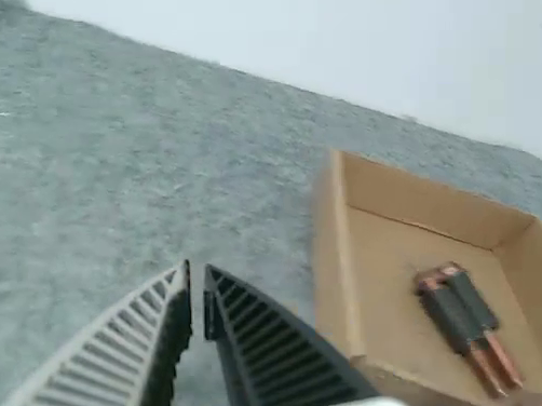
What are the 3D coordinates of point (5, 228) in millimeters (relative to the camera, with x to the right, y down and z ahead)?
(-133, 13, 239)

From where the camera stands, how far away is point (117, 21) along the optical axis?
0.42 m

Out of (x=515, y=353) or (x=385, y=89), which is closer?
(x=515, y=353)

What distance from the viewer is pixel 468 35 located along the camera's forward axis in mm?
439

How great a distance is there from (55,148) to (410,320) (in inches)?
9.28

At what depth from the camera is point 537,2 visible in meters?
0.42

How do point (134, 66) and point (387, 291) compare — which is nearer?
point (387, 291)

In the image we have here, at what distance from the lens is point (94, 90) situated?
1.162ft

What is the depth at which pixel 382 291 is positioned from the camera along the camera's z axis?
0.966 feet

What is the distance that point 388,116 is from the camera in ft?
1.58

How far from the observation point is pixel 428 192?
340 millimetres

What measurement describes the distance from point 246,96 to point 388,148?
0.13 m

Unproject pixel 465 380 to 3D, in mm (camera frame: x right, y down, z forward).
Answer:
(103, 94, 264)

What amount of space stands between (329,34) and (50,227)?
0.30 m

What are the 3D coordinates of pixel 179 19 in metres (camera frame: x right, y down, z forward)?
(-0.079, -0.159, 0.421)

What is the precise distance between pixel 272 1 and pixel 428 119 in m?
0.20

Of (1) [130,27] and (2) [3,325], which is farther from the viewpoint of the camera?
(1) [130,27]

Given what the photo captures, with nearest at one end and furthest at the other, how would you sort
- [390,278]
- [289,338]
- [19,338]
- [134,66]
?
[289,338] < [19,338] < [390,278] < [134,66]

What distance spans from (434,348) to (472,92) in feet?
0.96

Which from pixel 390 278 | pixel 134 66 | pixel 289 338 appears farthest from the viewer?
pixel 134 66

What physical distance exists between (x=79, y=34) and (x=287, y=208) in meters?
0.24

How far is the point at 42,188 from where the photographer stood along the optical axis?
26.7 centimetres

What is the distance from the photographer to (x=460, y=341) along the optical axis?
27.2 centimetres
